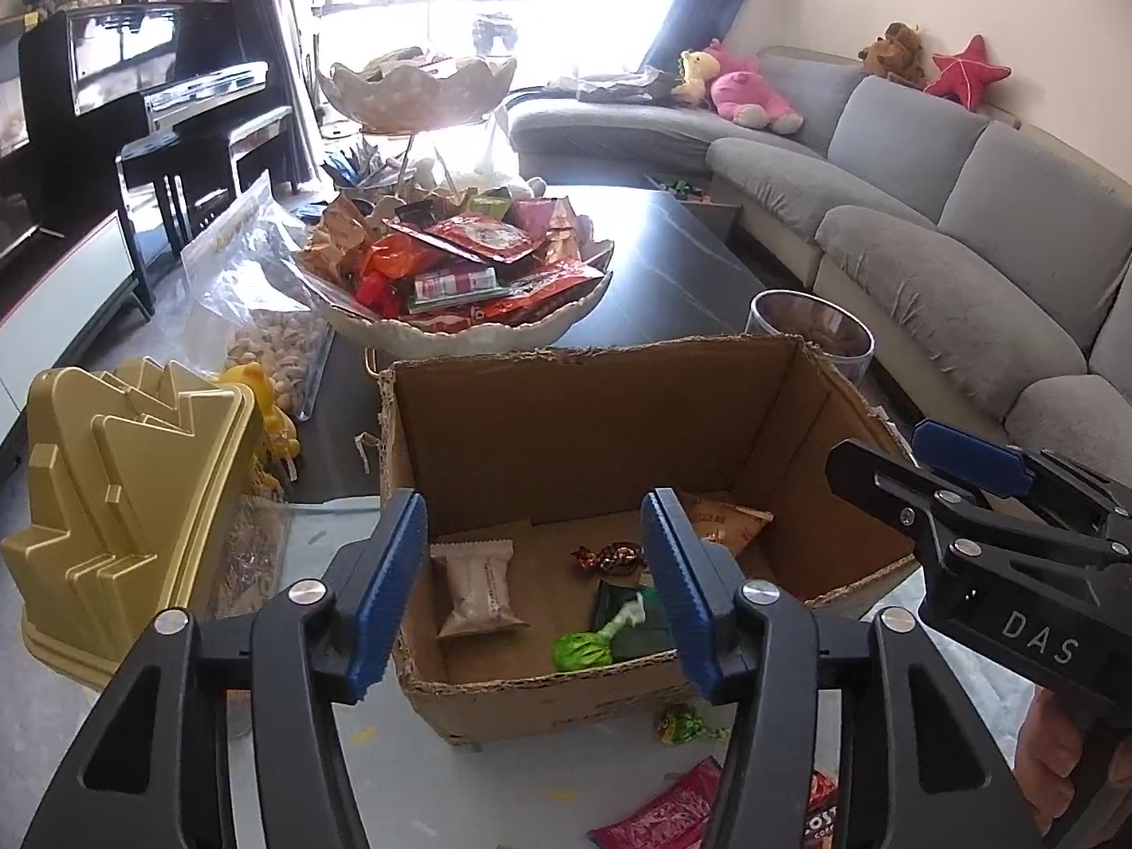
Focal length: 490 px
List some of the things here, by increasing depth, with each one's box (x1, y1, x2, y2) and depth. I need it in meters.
- green wrapped candy: [656, 704, 730, 745], 0.203 m
- clear plastic bag: [210, 496, 290, 619], 0.241 m
- cardboard box: [380, 336, 914, 743], 0.272 m
- white snack bowl: [326, 272, 613, 360], 0.331 m
- yellow toy figure: [217, 362, 301, 463], 0.354 m
- clear plastic bag: [180, 176, 333, 421], 0.369 m
- red snack packet: [463, 261, 603, 324], 0.377 m
- red snack packet: [399, 311, 473, 334], 0.381 m
- red snack packet: [356, 271, 403, 319], 0.391 m
- red snack packet: [360, 231, 445, 281], 0.398 m
- red snack packet: [426, 212, 543, 264], 0.438 m
- yellow toy figure: [671, 51, 721, 108], 1.972 m

